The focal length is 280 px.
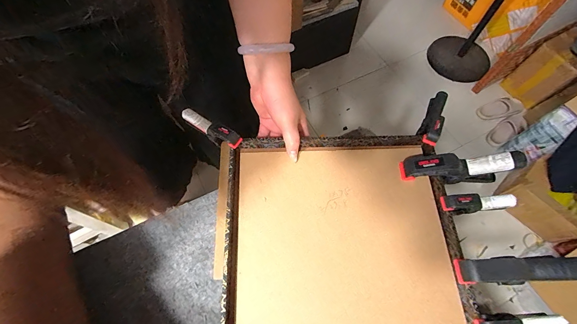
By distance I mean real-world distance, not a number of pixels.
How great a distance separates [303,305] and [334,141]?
0.782ft

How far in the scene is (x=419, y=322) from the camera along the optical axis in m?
0.357

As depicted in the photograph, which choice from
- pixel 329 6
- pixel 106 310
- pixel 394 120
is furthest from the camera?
pixel 394 120

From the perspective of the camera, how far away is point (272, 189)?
0.422 meters

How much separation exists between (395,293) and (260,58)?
376mm

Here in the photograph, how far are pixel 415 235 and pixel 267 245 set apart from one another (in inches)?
8.35

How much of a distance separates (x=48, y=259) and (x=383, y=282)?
44.5 centimetres

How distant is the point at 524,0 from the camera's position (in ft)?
4.777

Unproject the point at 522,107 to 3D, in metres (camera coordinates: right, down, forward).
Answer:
(1.185, -0.277, 1.414)

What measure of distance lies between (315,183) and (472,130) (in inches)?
54.77

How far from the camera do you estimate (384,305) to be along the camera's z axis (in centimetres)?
36.5

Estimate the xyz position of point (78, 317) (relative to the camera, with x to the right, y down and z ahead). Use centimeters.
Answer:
(-26.3, 19.5, 35.0)

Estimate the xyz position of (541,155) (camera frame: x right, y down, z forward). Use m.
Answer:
(1.049, -0.026, 1.159)

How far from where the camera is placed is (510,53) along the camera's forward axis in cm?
144.0

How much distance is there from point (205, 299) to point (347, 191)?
264 millimetres

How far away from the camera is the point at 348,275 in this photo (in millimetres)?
379

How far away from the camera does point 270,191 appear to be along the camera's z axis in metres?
0.421

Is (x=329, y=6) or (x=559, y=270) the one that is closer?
(x=559, y=270)

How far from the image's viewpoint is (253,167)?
0.437m

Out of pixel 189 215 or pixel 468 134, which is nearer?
pixel 189 215

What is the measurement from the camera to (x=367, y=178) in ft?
1.427

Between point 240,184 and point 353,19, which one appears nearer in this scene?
point 240,184

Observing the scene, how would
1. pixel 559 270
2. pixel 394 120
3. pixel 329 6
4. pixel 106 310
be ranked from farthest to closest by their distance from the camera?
1. pixel 394 120
2. pixel 329 6
3. pixel 106 310
4. pixel 559 270
